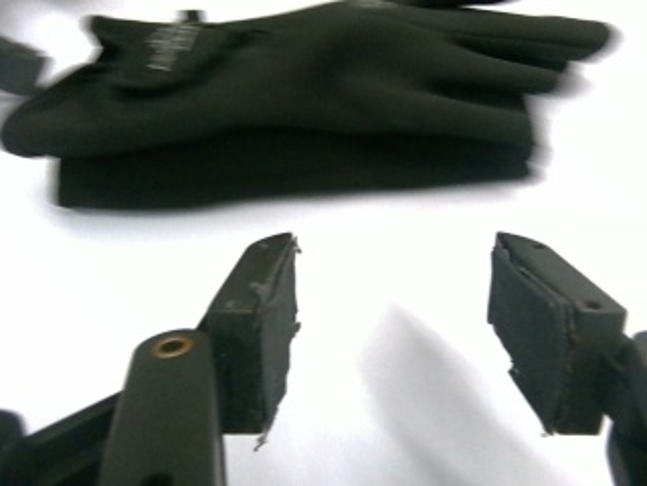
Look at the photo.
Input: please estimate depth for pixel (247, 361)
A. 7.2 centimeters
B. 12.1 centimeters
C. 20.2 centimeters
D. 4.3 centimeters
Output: A. 7.2 centimeters
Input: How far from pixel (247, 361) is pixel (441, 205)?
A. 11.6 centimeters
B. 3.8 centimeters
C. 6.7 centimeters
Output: A. 11.6 centimeters
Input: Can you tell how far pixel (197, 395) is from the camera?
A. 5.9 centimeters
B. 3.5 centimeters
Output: A. 5.9 centimeters
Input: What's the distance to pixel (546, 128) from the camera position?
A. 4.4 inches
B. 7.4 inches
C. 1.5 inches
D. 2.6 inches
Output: B. 7.4 inches
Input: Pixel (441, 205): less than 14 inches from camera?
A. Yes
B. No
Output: A. Yes
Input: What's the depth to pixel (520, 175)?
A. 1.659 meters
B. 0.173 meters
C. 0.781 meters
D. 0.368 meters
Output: B. 0.173 meters
